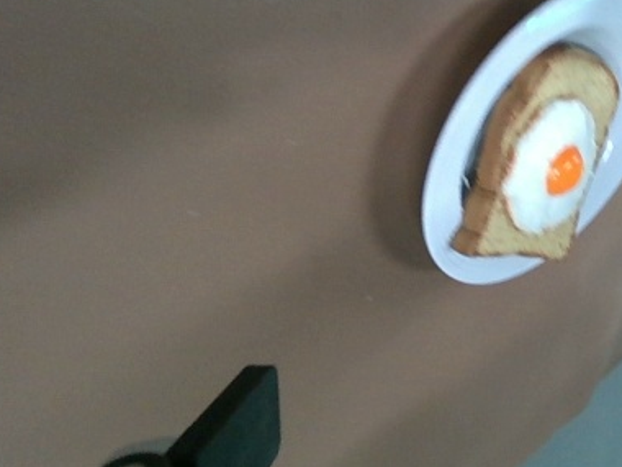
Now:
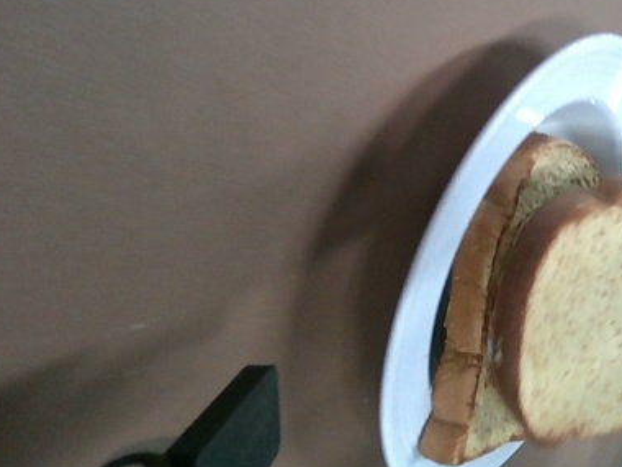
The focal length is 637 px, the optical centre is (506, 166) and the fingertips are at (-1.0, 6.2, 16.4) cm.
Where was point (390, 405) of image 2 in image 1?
[429, 210]
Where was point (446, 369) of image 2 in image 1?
[471, 198]
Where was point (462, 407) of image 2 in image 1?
[478, 221]
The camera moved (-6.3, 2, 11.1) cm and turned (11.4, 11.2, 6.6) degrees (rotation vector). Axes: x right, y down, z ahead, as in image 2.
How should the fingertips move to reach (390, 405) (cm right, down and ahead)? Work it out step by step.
Same point in image 1: (429, 210)
Lens distortion: small
With the camera's turn undone = (429, 210) rotated by (-11.4, -11.2, -6.6) degrees = (306, 363)
Disparity in x = 306 - 390 = -84 px
Pixels from centre = 306 - 506 = -200 px
Depth = (focal length * move right - pixels from centre * move ahead) / disparity = (637 * (-6.3) - (-200) * 11.1) / (-84) = (-4013.1 - (-2220)) / (-84) = -1793.1 / (-84) = 21.3 cm
Right of the camera = (x - centre x) * depth / focal length = (390 - 506) * 21.3 / 637 = -3.9 cm
Down from the camera = (y - centre y) * depth / focal length = (405 - 166) * 21.3 / 637 = 8.0 cm
Offset = (right, down, depth) - fingertips = (-3.9, 8.0, 21.3) - (-1.0, 6.2, 16.4) = (-2.9, 1.8, 4.9) cm
Between the fingers? no
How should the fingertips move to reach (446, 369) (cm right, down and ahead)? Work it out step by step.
Same point in image 1: (471, 198)
Lens distortion: small
With the camera's turn undone = (471, 198) rotated by (-11.4, -11.2, -6.6) degrees = (352, 343)
Disparity in x = 352 - 446 = -94 px
Pixels from centre = 352 - 506 = -154 px
Depth = (focal length * move right - pixels from centre * move ahead) / disparity = (637 * (-6.3) - (-154) * 11.1) / (-94) = (-4013.1 - (-1709.4)) / (-94) = -2303.7 / (-94) = 24.5 cm
Right of the camera = (x - centre x) * depth / focal length = (446 - 506) * 24.5 / 637 = -2.3 cm
Down from the camera = (y - centre y) * depth / focal length = (369 - 166) * 24.5 / 637 = 7.8 cm
Offset = (right, down, depth) - fingertips = (-2.3, 7.8, 24.5) - (-1.0, 6.2, 16.4) = (-1.3, 1.6, 8.1) cm
Between the fingers? no
